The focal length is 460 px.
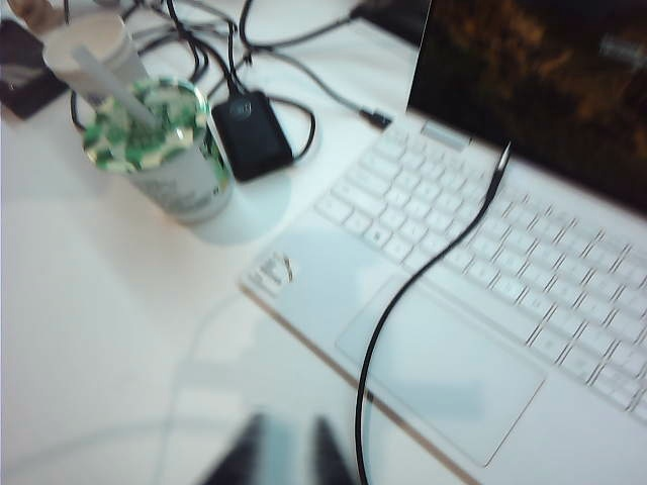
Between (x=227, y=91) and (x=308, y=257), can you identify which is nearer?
(x=308, y=257)

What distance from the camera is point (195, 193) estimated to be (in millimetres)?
350

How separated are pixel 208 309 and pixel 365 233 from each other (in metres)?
0.133

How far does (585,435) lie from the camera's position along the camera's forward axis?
0.259 meters

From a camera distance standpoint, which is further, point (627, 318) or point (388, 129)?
point (388, 129)

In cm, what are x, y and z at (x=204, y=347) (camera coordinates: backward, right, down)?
(-33.4, -9.0, 7.7)

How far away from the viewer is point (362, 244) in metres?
0.348

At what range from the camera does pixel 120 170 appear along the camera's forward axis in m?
0.308

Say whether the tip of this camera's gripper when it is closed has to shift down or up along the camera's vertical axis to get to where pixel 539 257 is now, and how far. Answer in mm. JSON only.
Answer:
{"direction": "up", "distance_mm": 26}

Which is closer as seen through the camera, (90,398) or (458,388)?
(458,388)

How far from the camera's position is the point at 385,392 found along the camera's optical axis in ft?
0.953

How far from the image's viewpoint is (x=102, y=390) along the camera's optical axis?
1.085ft

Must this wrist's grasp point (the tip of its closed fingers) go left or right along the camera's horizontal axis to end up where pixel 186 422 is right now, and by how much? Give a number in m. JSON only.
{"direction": "left", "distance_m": 0.086}

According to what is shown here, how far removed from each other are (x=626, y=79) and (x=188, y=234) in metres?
0.336

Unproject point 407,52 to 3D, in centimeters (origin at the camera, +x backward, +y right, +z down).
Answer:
(-46.1, 7.8, -18.9)

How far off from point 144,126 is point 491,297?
0.881 ft

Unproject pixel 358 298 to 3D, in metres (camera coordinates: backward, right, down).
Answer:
(-0.326, 0.021, 0.041)

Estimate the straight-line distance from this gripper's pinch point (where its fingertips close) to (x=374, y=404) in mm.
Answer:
212

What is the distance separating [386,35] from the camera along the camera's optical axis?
0.480 m

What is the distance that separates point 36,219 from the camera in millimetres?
429

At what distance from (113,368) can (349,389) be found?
17.5cm

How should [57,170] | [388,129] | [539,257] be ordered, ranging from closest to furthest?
[539,257], [388,129], [57,170]

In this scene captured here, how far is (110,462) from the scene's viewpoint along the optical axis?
304mm

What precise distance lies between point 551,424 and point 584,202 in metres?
0.161

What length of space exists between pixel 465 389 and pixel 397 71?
1.006ft

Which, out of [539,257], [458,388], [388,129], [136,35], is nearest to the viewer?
[458,388]

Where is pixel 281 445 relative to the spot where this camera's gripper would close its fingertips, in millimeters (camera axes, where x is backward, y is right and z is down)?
(-2, -1, 6)
